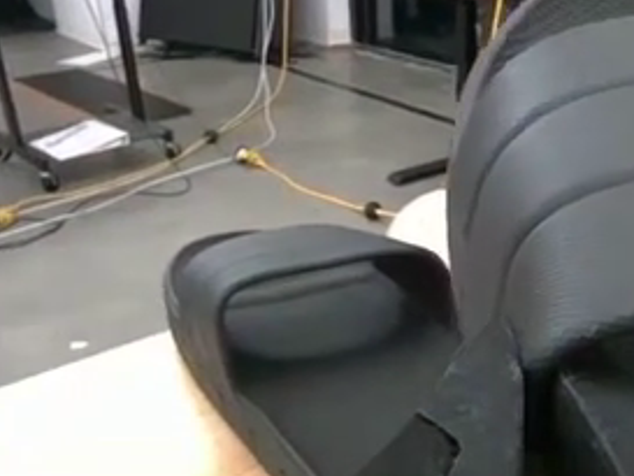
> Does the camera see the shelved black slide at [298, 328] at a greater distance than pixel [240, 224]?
Nope.
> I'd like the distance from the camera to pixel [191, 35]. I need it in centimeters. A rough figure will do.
Roughly 487 cm from the viewpoint.
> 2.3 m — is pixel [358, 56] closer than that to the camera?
Nope.
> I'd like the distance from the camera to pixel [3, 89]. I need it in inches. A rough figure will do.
It's roughly 134 in from the lens.
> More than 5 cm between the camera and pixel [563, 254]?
Yep.
